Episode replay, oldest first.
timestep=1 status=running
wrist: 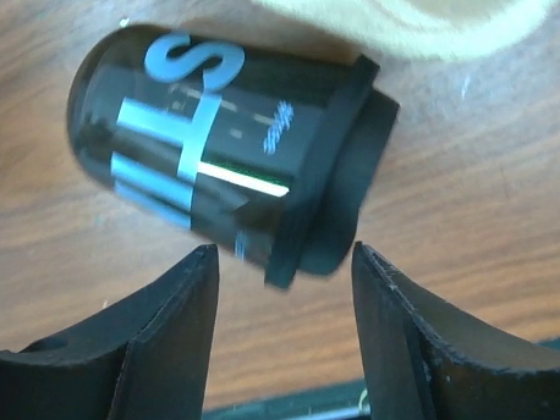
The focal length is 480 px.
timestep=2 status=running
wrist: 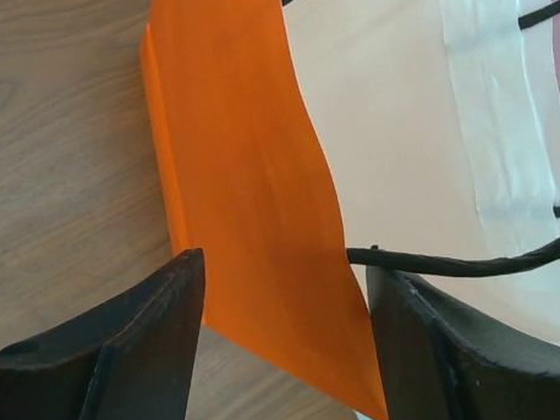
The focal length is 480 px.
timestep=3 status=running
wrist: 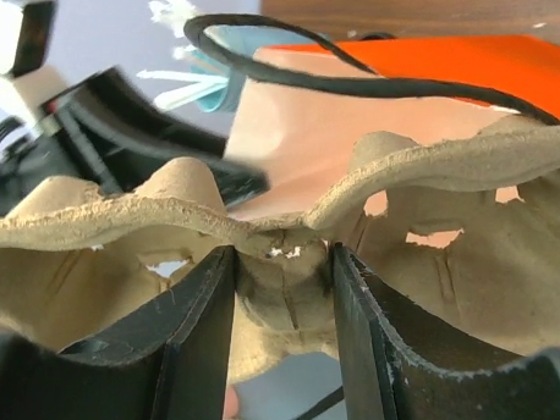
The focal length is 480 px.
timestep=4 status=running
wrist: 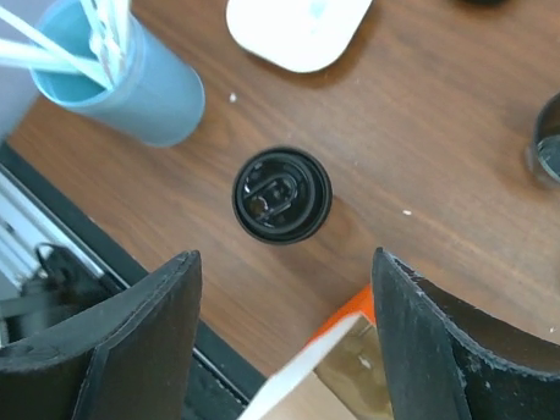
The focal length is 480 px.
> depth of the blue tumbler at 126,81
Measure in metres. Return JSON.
{"result_m": 0.415}
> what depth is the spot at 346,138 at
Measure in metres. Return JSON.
{"result_m": 0.515}
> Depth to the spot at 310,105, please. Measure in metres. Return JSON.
{"result_m": 0.528}
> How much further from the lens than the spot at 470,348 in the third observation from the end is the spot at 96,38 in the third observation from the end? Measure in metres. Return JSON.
{"result_m": 0.294}
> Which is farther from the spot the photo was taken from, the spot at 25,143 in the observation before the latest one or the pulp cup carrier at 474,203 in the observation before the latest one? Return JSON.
{"result": "spot at 25,143 in the observation before the latest one"}
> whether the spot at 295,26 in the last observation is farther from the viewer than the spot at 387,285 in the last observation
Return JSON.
{"result": true}
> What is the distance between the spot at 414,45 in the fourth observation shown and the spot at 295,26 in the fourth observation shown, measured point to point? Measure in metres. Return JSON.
{"result_m": 0.133}
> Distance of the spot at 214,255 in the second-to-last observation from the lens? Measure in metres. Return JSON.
{"result_m": 0.134}
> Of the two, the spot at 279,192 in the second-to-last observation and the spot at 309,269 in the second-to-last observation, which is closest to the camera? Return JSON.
{"result": "spot at 309,269 in the second-to-last observation"}
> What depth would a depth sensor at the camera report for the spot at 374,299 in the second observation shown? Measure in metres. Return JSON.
{"result_m": 0.136}
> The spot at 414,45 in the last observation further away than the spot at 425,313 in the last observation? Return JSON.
{"result": true}
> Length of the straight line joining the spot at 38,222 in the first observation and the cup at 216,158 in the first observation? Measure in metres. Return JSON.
{"result_m": 0.154}
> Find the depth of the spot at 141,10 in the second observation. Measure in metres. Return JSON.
{"result_m": 0.383}
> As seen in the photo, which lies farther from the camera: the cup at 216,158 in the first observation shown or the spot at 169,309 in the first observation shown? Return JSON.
{"result": "cup at 216,158 in the first observation shown"}
